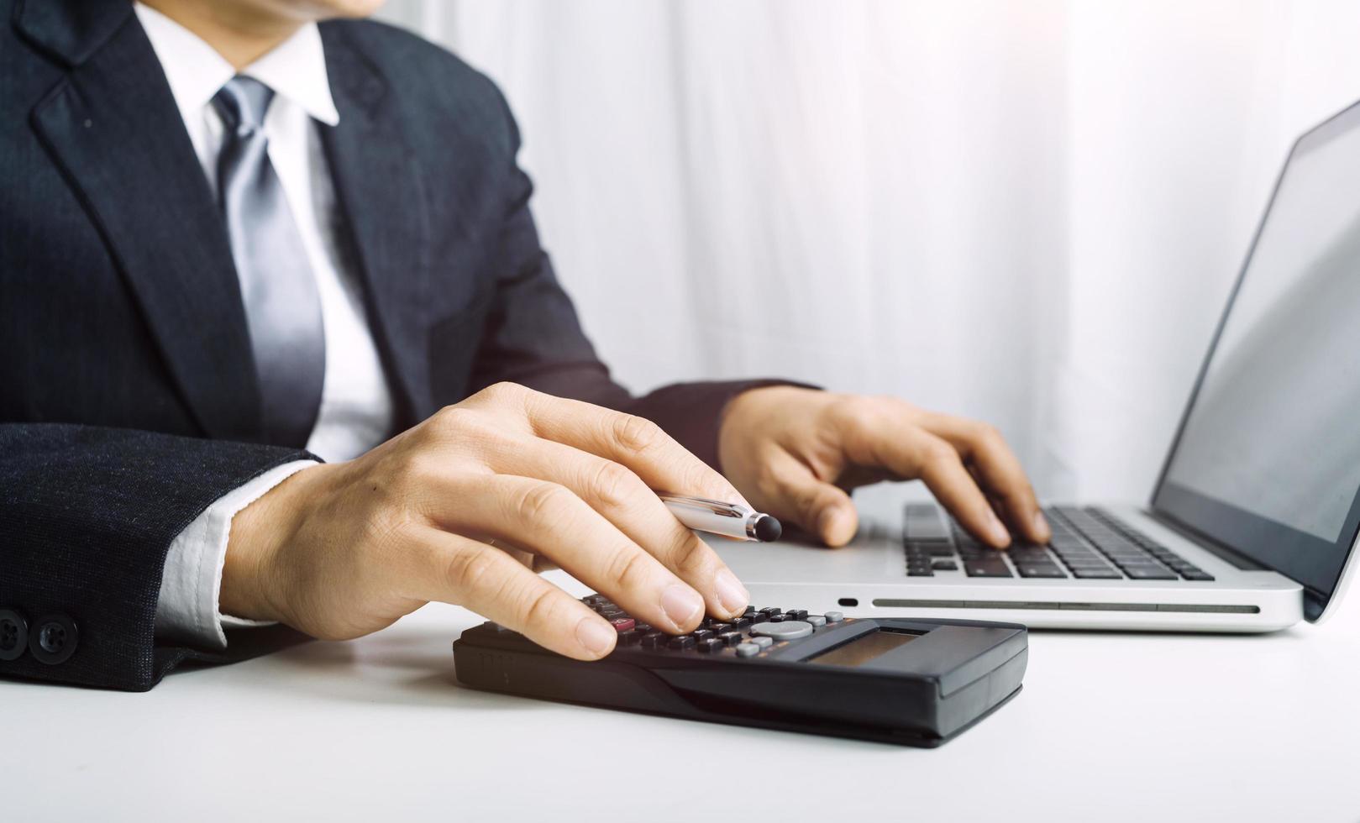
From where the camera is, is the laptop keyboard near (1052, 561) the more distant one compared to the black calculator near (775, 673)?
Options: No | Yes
Yes
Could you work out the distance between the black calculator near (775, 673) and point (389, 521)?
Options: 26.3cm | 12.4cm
12.4cm
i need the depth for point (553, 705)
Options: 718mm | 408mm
408mm
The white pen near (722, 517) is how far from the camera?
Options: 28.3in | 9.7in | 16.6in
16.6in
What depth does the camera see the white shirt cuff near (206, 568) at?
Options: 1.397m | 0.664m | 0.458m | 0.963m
0.458m
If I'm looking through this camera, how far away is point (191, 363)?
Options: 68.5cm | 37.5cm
68.5cm
